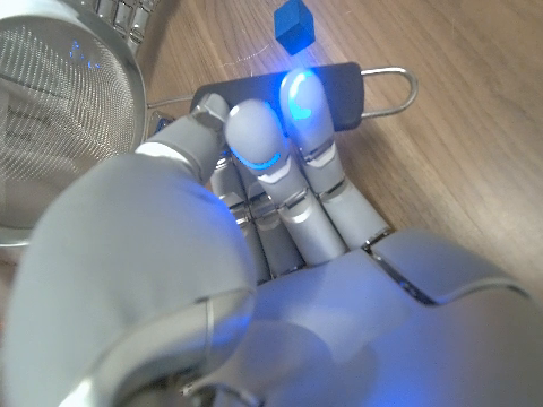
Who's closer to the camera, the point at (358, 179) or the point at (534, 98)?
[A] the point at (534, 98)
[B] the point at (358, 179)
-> A
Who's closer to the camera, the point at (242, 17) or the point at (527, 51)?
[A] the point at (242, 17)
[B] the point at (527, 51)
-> B
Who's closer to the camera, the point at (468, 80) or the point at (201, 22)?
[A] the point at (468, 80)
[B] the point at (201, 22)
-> A
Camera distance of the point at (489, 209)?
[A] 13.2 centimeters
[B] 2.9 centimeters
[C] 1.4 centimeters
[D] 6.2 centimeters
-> A
